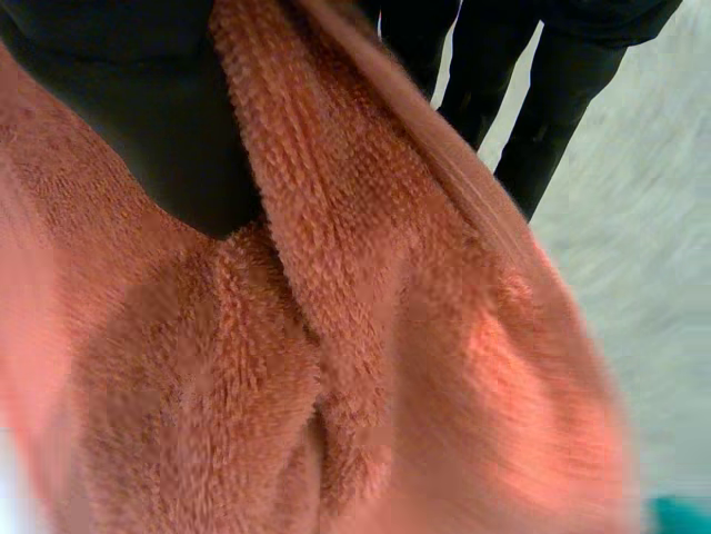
Estimate depth: the spot at 677,170. -> 49.8 cm
Can you tell how far the spot at 700,250 is from the camera? -> 49.4 cm
In three-dimensional space, how far apart are the spot at 621,282 and the spot at 691,365? -> 12.0 cm
Camera-to-spot at 691,365 range? -> 50.3 cm
Give me the depth of the spot at 621,282. -> 52.4 cm
Find the depth of the spot at 661,140. -> 50.2 cm
Where along the depth axis is the spot at 671,411, counting from the camera? -> 51.3 cm
